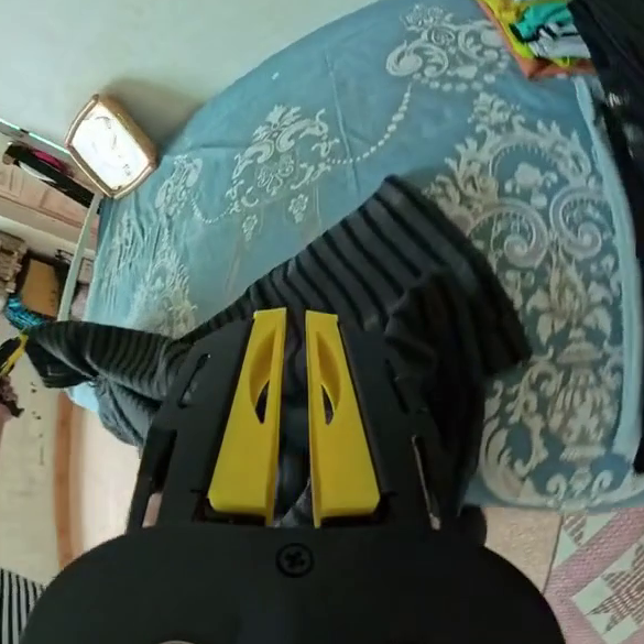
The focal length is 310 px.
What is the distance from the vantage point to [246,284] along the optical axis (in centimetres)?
40.4

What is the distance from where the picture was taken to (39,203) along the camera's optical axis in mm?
1082

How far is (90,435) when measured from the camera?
1.666 metres

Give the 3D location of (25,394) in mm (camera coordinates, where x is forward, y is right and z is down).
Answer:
(1690, -2325, 580)

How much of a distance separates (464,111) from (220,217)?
1.280ft

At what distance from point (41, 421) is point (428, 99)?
3.028 metres

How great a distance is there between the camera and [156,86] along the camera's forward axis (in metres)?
0.589

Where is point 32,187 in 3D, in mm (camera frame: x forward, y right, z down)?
(931, -1301, -622)

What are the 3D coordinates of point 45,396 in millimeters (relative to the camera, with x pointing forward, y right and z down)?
(1839, -2237, 616)

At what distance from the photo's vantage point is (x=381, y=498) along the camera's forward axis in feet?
0.204

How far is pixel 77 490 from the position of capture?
1.770 meters

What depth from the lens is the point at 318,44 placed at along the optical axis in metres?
0.453

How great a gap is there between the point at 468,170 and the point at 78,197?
49.43 inches

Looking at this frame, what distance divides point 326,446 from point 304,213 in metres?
0.348

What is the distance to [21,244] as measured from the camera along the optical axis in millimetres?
1254

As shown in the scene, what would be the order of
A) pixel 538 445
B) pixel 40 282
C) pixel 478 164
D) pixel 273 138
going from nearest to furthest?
pixel 538 445 < pixel 478 164 < pixel 273 138 < pixel 40 282

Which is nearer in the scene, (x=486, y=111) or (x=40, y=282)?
(x=486, y=111)

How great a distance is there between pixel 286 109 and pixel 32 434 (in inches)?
114.15

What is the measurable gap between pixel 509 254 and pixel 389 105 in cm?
25.5

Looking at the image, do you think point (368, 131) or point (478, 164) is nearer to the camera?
point (478, 164)

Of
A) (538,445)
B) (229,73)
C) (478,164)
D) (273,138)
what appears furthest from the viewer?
(229,73)

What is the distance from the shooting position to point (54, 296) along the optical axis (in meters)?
1.532

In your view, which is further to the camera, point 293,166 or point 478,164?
point 293,166
